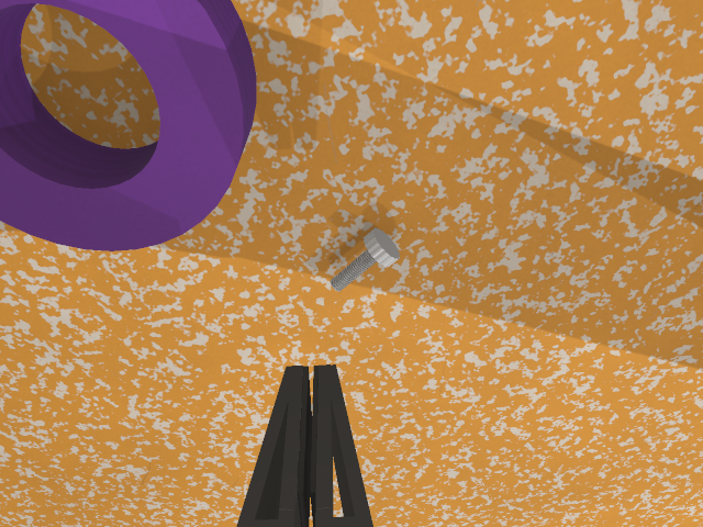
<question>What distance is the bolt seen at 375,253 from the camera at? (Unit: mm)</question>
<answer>119</answer>
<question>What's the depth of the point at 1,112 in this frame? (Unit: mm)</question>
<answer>94</answer>
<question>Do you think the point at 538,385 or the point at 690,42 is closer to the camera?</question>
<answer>point at 690,42</answer>
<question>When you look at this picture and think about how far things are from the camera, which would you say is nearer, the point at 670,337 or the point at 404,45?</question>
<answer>point at 404,45</answer>
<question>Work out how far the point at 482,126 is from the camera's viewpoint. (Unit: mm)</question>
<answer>111</answer>
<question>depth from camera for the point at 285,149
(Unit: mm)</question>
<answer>113</answer>
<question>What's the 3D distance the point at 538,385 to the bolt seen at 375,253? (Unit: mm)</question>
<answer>82</answer>
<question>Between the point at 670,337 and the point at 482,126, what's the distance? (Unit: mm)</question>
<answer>94</answer>
